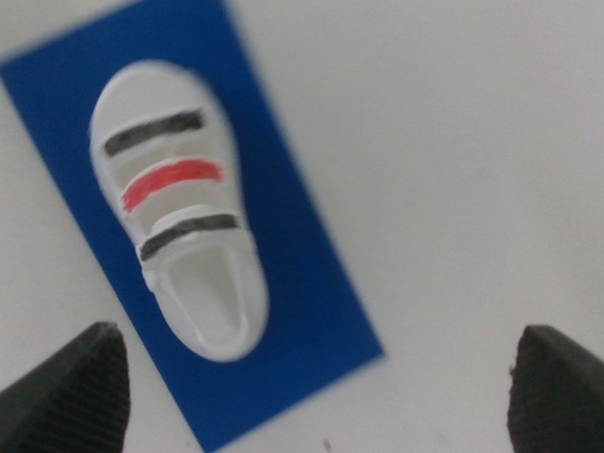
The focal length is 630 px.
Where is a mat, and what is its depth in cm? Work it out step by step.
Location: (287, 264)
Edge pixels: (102, 17), (285, 409)
Size in pixels = sqrt((285 - 102)^2 + (409 - 17)^2) = 433 px
Real size ≈ 18.4 cm
Depth = focal length * real size / size in pixels = 630 * 18.4 / 433 = 26.8 cm
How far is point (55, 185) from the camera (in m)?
0.259
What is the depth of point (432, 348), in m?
0.294
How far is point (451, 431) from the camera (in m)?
0.301
